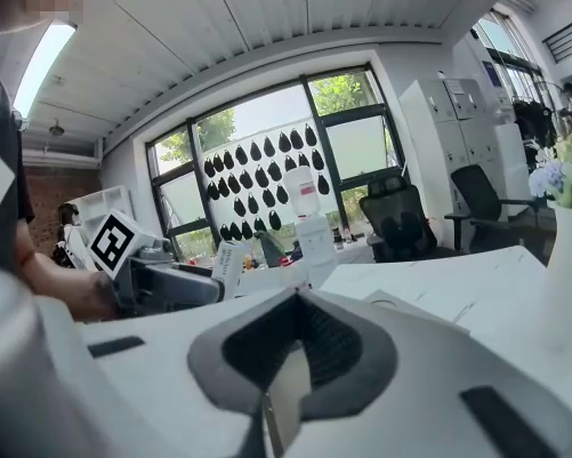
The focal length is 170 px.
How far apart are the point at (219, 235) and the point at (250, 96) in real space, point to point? Approximately 196 cm.
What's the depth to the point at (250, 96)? Somewhere near 190 cm.
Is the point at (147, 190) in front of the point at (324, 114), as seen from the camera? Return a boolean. false
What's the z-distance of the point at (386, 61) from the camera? I'd say 127 cm.
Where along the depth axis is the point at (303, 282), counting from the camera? About 172 cm from the camera.
